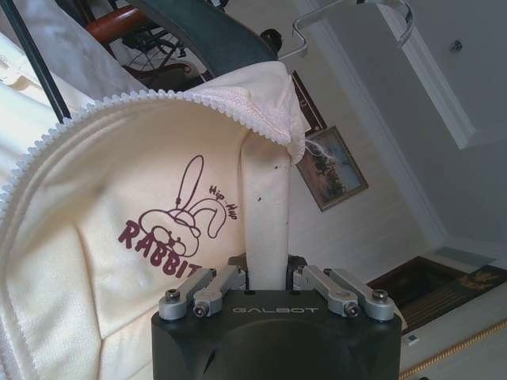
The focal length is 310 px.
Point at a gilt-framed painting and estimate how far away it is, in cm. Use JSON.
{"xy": [331, 174], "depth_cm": 356.3}
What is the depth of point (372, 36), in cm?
290.0
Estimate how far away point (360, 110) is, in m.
3.58
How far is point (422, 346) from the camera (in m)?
2.12
